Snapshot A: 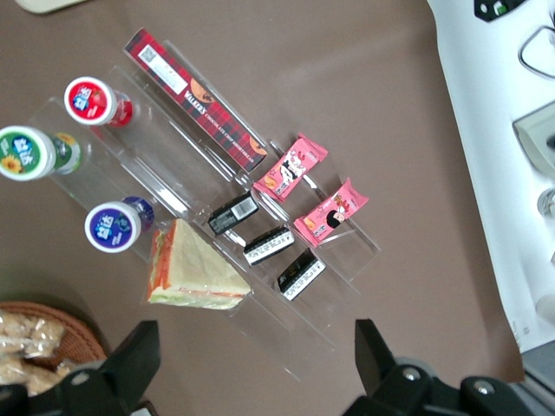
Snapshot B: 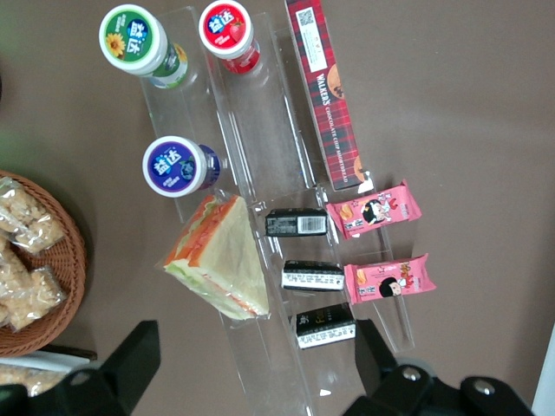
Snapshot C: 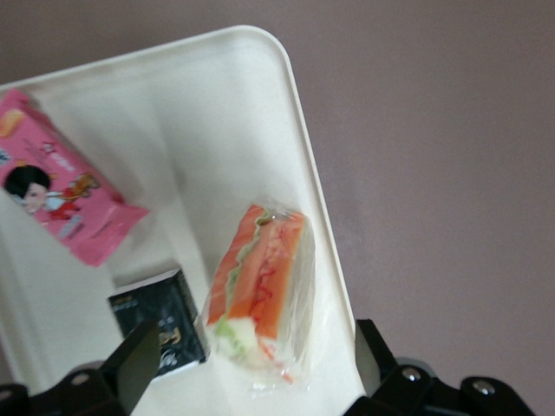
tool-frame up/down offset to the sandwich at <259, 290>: 7 mm up
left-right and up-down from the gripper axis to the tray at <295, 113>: 20 mm right, 113 mm up
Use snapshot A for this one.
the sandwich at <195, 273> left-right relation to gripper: left
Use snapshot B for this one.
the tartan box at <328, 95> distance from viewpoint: 403 mm
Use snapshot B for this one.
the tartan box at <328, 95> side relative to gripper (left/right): right
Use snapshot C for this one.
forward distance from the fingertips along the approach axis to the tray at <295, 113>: 120 mm
